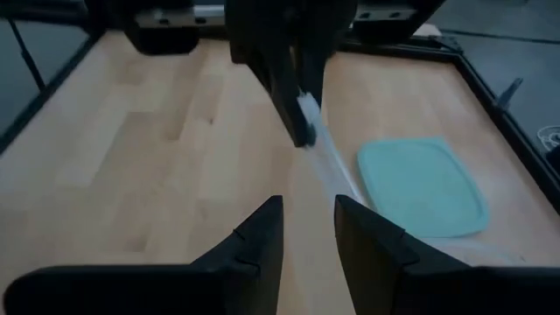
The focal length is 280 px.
**Question:** What depth would a depth sensor at the camera report for the spot at pixel <529, 27>? (Unit: centimeters) Answer in a sentence.
**Answer:** The distance from the camera to the spot at pixel <529, 27> is 286.0 centimetres.

**Question:** i need the depth for the spot at pixel <437, 88>
(Unit: centimeters) Answer in a sentence.
**Answer:** In camera coordinates, the spot at pixel <437, 88> has a depth of 55.1 centimetres.

**Question:** Length of the straight line joining the spot at pixel <465, 247> and the spot at pixel <432, 161>? (Unit: centimeters) Answer in a sentence.
**Answer:** A straight line from the spot at pixel <465, 247> to the spot at pixel <432, 161> would be 12.7 centimetres long.

**Question:** what depth is the spot at pixel <515, 16> at
(Unit: centimeters) Answer in a sentence.
**Answer:** In this image, the depth of the spot at pixel <515, 16> is roughly 302.0 centimetres.

**Question:** Which one is more distant from the lens: the spot at pixel <432, 161> or the spot at pixel <222, 250>? Answer in a sentence.
**Answer:** As for the spot at pixel <432, 161> and the spot at pixel <222, 250>, the farther away is the spot at pixel <432, 161>.

**Question:** distance from camera to the spot at pixel <153, 225>? (Unit: centimeters) Answer in a sentence.
**Answer:** The estimated depth of the spot at pixel <153, 225> from the camera is 31.1 centimetres.

**Question:** What is the true 3D distance from the spot at pixel <437, 88> to the spot at pixel <153, 225>? (Unit: centimeters) Answer in a sentence.
**Answer:** The estimated distance from the spot at pixel <153, 225> to the spot at pixel <437, 88> is 54.7 centimetres.

**Question:** Compute the depth of the spot at pixel <465, 247> in camera coordinates. (Unit: centimeters) Answer in a sentence.
**Answer:** The spot at pixel <465, 247> has a depth from the camera of 33.3 centimetres.

